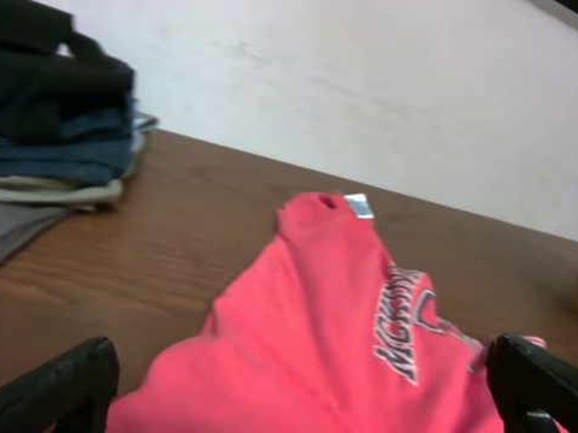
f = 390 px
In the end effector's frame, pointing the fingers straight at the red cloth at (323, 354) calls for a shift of 0.6 inches right and 6.8 inches down.
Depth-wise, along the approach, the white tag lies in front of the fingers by 16.4 inches.
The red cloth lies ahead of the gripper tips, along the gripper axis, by 6.7 inches.
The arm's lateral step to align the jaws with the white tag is 2.7 inches right.
